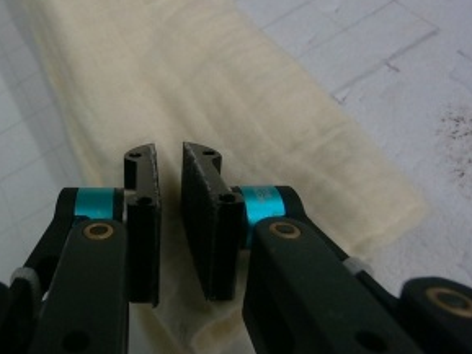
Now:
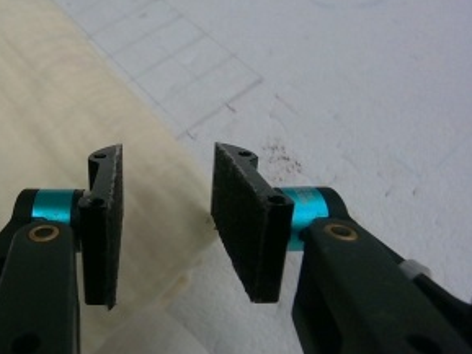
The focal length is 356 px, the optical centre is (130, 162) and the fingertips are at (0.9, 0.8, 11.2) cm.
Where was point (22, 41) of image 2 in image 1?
out of view
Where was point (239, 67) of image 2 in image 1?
[403, 15]
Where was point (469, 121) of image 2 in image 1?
out of view
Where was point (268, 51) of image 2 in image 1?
out of view
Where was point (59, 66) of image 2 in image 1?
[187, 11]
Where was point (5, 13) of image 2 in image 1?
out of view
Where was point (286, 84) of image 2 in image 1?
out of view
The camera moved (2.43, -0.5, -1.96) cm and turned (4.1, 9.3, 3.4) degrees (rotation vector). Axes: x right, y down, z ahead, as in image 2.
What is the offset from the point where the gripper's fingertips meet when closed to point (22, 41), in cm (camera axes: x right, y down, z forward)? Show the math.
Same point in image 1: out of view, so can't triangulate
Depth ≈ 18.0 cm
Right of the camera = (x − centre x) × depth / focal length = (22 − 130) × 18.0 / 356 = -5.5 cm
Down from the camera = (y − centre y) × depth / focal length = (41 − 162) × 18.0 / 356 = -6.1 cm
From the fingertips = (right, down, depth) − fingertips = (-5.5, -6.1, 18.0) − (0.9, 0.8, 11.2) = (-6.4, -6.9, 6.8) cm
Would the fingertips close on that exact spot? no
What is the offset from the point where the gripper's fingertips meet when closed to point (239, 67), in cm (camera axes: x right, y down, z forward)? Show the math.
Same point in image 1: (403, 15)
Lens distortion: small
With the camera's turn undone = (403, 15) rotated by (-4.1, -9.3, -3.4) degrees = (308, 44)
Disparity in x = 308 − 239 = 69 px
Pixels from centre = 308 − 130 = 178 px
Depth = (focal length × move right − pixels from centre × move ahead) / disparity = (356 × 2.43 − 178 × (-1.96)) / 69 = (865.08 − (-348.88)) / 69 = 1213.96 / 69 = 17.6 cm
Right of the camera = (x − centre x) × depth / focal length = (239 − 130) × 17.6 / 356 = 5.4 cm
Down from the camera = (y − centre y) × depth / focal length = (67 − 162) × 17.6 / 356 = -4.7 cm
From the fingertips = (right, down, depth) − fingertips = (5.4, -4.7, 17.6) − (0.9, 0.8, 11.2) = (4.5, -5.5, 6.4) cm
Would the fingertips close on that exact spot? no
